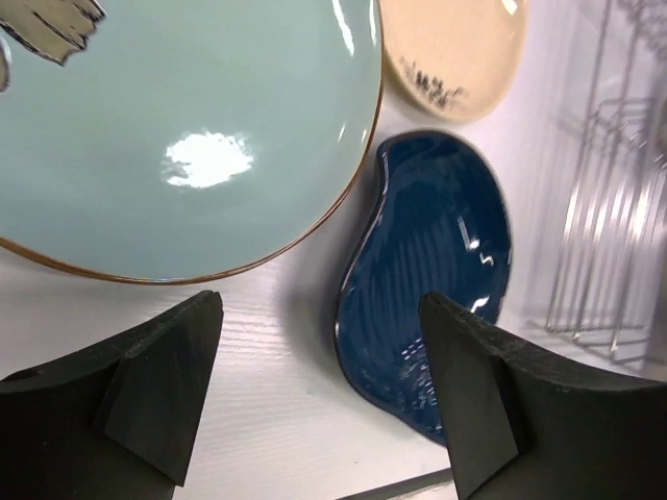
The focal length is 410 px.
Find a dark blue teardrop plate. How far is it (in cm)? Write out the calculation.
Pixel: (436, 234)
Endpoints: (390, 411), (462, 142)
Size in the image = √((462 - 390)² + (411 - 142)²) = 278 px
Real size ≈ 16.4 cm
Distance = focal length × real size / size in the image = 410 × 16.4 / 278 = 24.2 cm
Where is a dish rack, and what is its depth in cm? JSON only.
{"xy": [606, 285], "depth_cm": 49.3}
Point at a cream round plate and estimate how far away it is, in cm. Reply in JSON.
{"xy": [454, 51], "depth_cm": 26.9}
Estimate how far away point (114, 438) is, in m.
0.08
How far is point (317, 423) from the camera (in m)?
0.24
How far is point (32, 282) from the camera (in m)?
0.15
